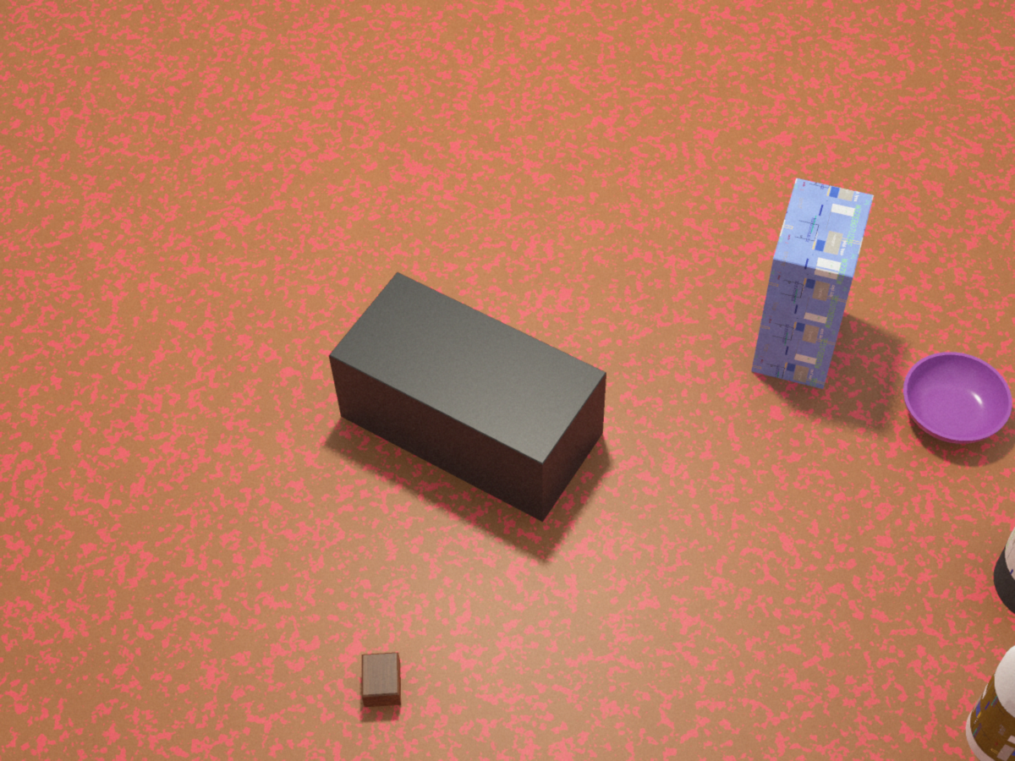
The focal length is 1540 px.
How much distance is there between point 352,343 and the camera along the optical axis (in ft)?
4.259

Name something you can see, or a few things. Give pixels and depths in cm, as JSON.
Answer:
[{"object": "bowl", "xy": [957, 397], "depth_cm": 136.5}]

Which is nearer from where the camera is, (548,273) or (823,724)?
(823,724)

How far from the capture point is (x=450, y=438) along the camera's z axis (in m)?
1.284

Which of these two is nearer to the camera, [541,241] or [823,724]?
[823,724]

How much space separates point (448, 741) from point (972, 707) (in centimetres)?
41.1

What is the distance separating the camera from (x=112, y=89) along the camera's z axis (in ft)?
5.274

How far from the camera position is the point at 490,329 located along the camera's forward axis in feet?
4.277

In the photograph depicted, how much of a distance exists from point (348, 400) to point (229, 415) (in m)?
0.117

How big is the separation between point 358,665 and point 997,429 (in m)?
0.577

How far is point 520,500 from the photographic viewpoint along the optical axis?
1.298 m

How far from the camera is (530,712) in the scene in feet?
3.974

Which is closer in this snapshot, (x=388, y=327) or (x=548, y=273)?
(x=388, y=327)

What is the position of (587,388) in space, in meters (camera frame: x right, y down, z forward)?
(0.066, 0.007, 1.268)

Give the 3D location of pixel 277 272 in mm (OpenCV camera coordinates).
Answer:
(-219, -103, 1465)

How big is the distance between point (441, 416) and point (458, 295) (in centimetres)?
21.4

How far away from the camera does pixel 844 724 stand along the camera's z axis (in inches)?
47.27

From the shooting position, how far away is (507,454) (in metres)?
1.248
